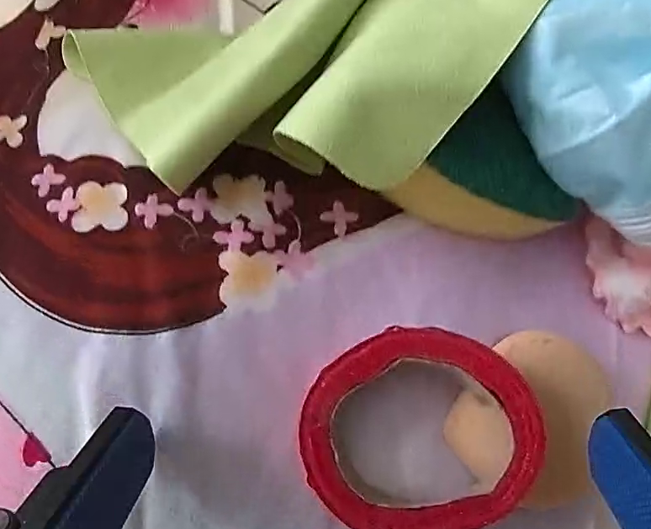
The camera is separated from the spot at pixel column 38, row 92 by 14 cm.
Measured in 3D, the distance from the spot at pixel column 177, row 263 to the spot at pixel column 290, row 234 is 3 cm.
Straight-line distance, the spot at pixel column 536, row 135 to the spot at pixel column 97, row 76: 13 cm.
Measured point to point, the spot at pixel column 390, row 377 and the spot at pixel column 38, row 92 are 14 cm apart.
